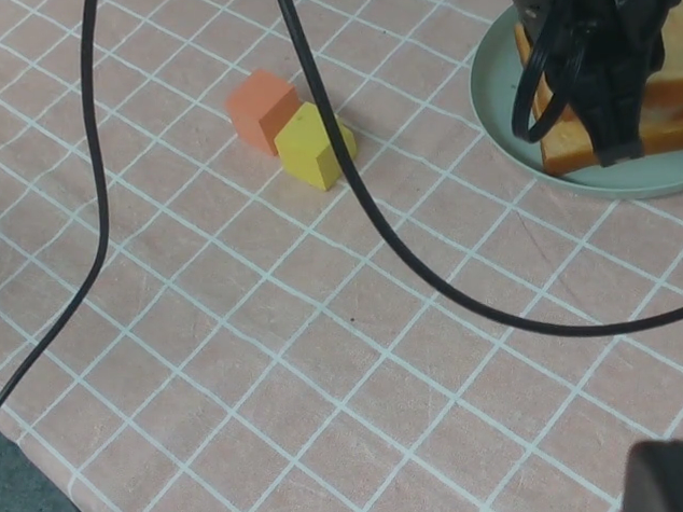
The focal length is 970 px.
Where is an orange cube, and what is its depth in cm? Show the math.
Position in the image: (264, 100)
Endpoints: (230, 93), (286, 121)
Span in the image = √((286 − 230)² + (121 − 93)²) = 63 px
Real span ≈ 4.1 cm
Distance from the camera = focal length × real span / span in the image = 970 × 4.1 / 63 = 63.1 cm
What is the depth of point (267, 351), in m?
0.573
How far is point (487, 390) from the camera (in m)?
0.527
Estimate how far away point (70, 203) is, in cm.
67.8
